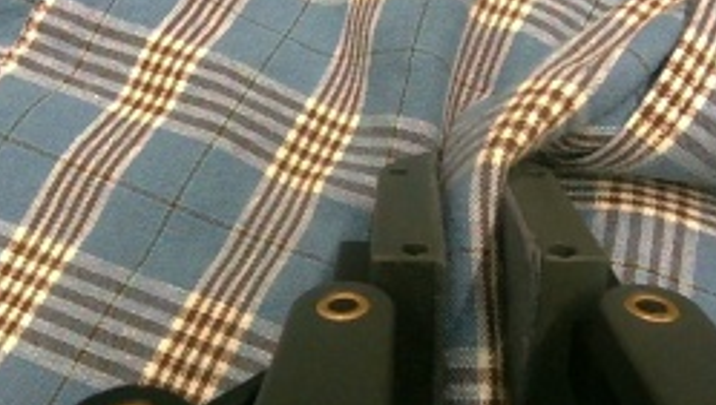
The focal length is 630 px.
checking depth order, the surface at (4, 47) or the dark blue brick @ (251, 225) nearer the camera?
I don't see the dark blue brick anywhere in the frame.

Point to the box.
I can't tell, because I don't see any box.

